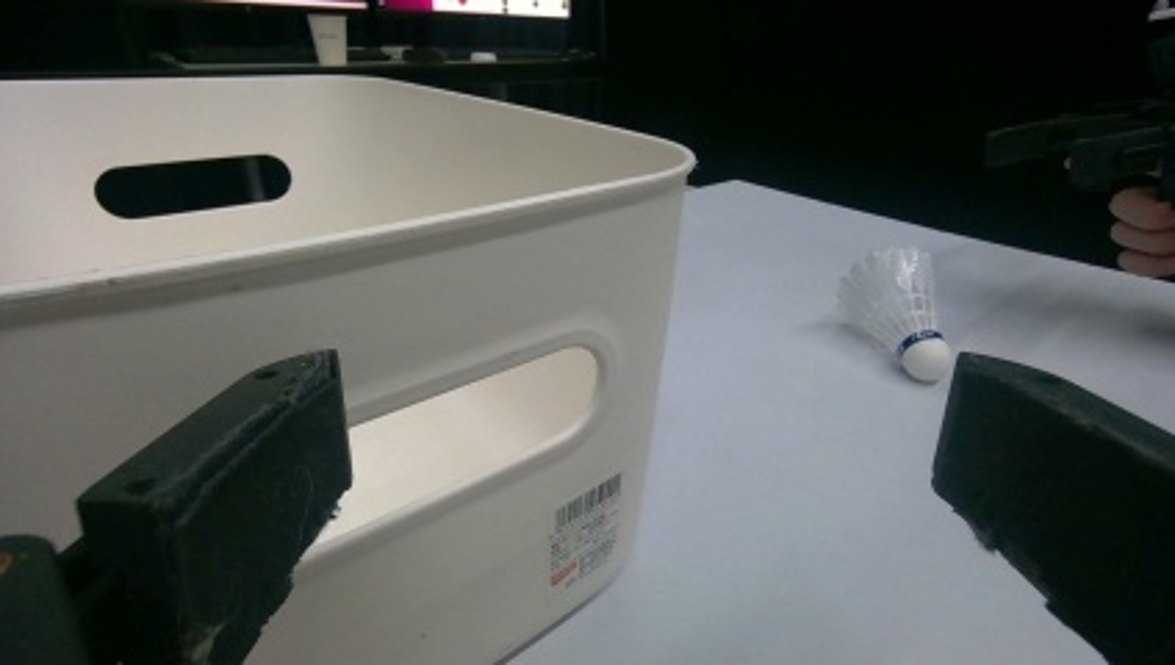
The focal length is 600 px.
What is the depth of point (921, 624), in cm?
20.7
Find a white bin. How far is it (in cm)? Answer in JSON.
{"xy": [458, 253], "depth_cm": 10.7}
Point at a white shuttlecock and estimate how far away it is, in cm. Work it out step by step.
Location: (888, 284)
Opposite edges: (877, 250), (905, 369)
Span in pixels = √((905 − 877)² + (369 − 250)²) = 122 px
Actual span ≈ 7.7 cm
Distance from the camera = focal length × actual span / span in pixels = 600 × 7.7 / 122 = 37.9 cm
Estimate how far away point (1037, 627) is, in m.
0.207
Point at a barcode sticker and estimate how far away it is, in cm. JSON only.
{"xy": [586, 533], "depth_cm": 17.8}
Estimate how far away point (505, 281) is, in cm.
11.7
